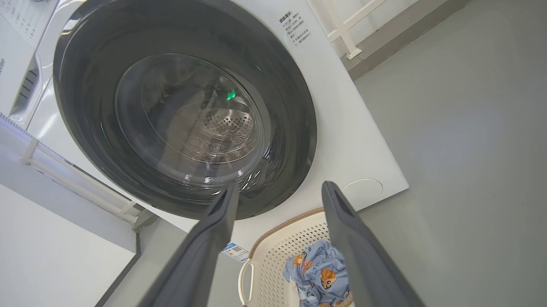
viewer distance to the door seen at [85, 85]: 33.2 centimeters
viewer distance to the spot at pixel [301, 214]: 51.9 centimeters
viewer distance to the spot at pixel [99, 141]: 40.4 centimeters
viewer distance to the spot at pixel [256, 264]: 52.9 centimeters
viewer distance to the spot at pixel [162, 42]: 30.3 centimeters
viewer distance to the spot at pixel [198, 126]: 45.8 centimeters
